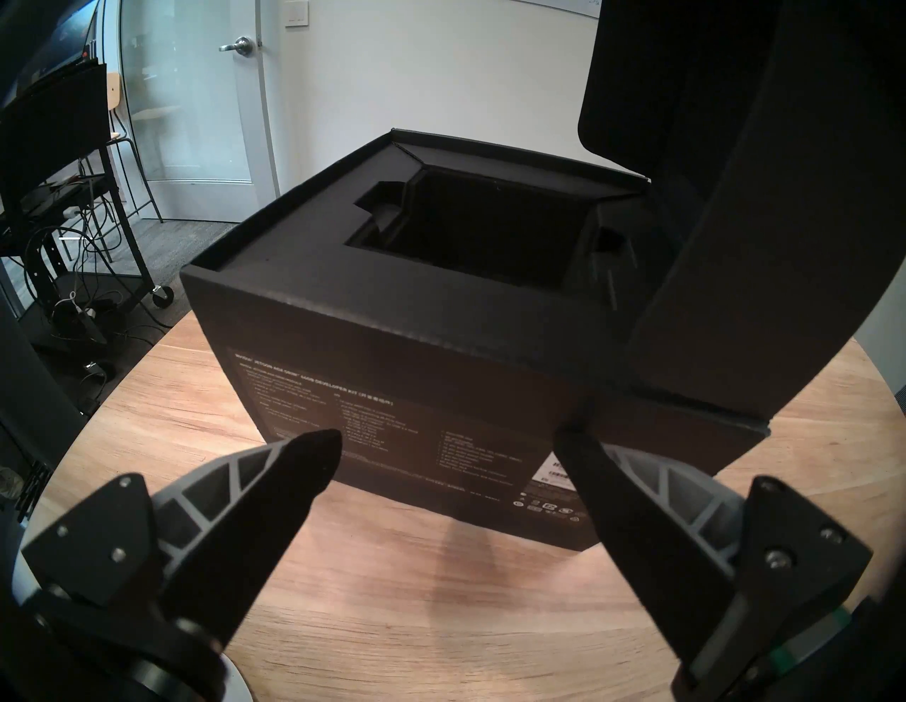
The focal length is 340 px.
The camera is 0.225 metres above the work surface.
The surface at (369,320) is 0.158 metres above the work surface.
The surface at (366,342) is 0.150 metres above the work surface.
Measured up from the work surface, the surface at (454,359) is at 0.152 metres.
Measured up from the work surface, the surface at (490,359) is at 0.156 metres.
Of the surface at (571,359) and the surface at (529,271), the surface at (571,359) is higher.
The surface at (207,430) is 0.000 metres above the work surface.
